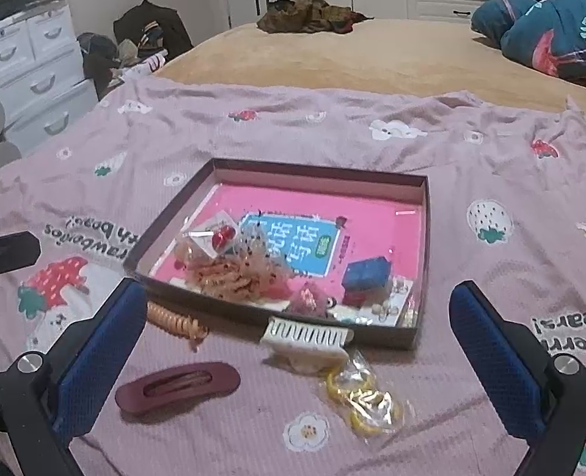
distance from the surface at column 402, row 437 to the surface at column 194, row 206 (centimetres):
38.4
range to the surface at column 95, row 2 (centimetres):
176.4
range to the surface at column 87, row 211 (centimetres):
50.5
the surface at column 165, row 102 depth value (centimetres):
78.4
